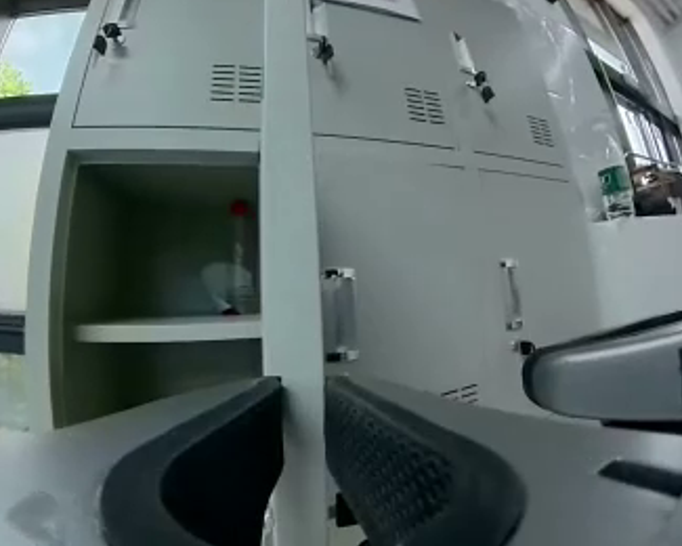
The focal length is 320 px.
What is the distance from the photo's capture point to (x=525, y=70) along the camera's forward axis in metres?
0.579

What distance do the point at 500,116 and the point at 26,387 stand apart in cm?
80.7

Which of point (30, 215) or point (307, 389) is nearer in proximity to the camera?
point (307, 389)

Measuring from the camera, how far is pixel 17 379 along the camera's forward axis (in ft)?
2.676

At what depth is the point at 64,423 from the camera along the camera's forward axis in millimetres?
271

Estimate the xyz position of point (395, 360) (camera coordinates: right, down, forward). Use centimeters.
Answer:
(6.8, 10.8, 39.5)

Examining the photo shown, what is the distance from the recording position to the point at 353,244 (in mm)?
389

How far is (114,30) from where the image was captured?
0.267 metres

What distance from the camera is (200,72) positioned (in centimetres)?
33.4

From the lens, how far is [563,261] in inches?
21.33

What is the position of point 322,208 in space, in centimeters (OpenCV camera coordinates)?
(-2.2, -7.7, 37.8)

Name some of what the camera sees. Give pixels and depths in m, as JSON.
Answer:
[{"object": "small handle", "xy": [336, 316], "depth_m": 0.370}, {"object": "bare shelf", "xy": [168, 332], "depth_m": 0.313}]

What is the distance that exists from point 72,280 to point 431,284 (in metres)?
0.459

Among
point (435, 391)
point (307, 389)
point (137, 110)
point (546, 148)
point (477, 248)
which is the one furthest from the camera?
point (546, 148)

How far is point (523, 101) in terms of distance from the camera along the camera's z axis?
55.6 centimetres

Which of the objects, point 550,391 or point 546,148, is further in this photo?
point 546,148

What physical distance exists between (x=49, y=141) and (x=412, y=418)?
44.8cm

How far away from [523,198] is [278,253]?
0.539 meters
